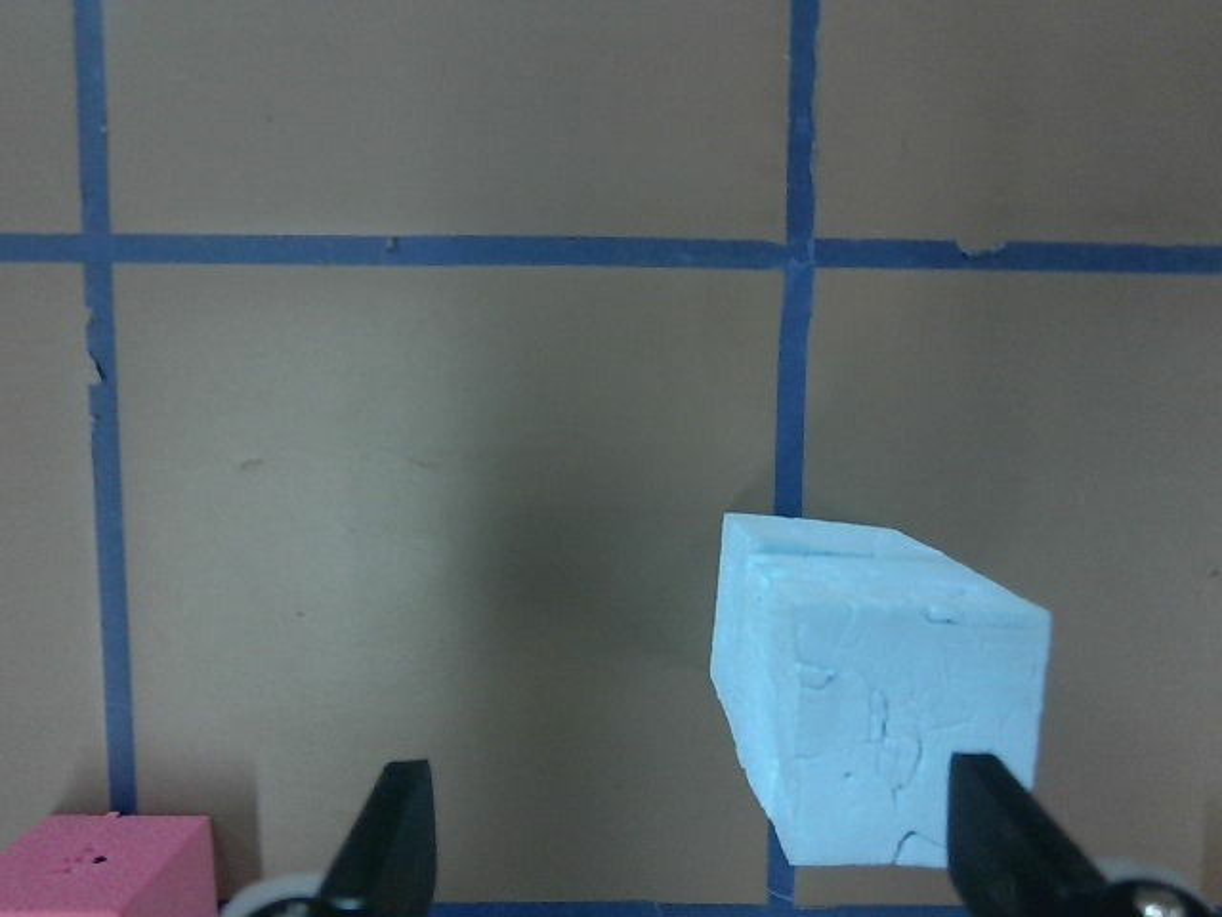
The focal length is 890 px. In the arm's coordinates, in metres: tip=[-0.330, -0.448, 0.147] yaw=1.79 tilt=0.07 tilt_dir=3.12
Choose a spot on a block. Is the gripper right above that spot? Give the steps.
Block: pixel (871, 658)
Where the gripper would land: (648, 603)
Error right in the image ≈ 0.046 m
Error up in the image ≈ 0.011 m (as if seen from straight overhead; perspective puts the point's pixel below the landing spot)
Image right, in the arm's axes = (cos(yaw), sin(yaw)) = (cos(1.79), sin(1.79)) = (-0.217, 0.976)
Image up, in the arm's axes = (-sin(yaw), cos(yaw)) = (-0.976, -0.217)
Move = error right × image right + error up × image up = 0.046 × (-0.217, 0.976) + 0.011 × (-0.976, -0.217) = (-0.021, 0.043) m
New position = tip + move = (-0.330, -0.448) + (-0.021, 0.043) = (-0.351, -0.405) m
Distance to move = √((-0.021)² + 0.043²) = 0.048 m
Lined up (within 0.02 m)? 0.048 ≥ 0.02, so no
